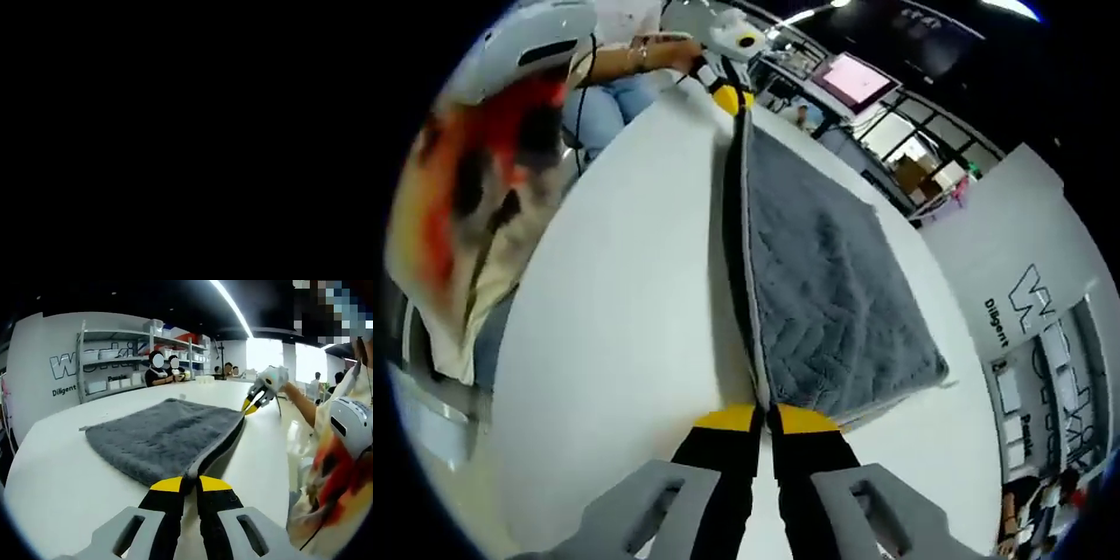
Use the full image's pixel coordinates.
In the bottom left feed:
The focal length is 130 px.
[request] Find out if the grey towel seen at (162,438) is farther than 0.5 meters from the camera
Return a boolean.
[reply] False
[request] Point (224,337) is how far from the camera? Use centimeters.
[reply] 499.0 centimeters.
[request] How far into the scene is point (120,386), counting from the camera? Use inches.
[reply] 90.9 inches.
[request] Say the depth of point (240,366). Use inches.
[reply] 210.1 inches.
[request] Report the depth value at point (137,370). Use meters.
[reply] 2.902 meters.
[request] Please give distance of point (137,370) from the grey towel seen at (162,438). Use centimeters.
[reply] 316.3 centimeters.
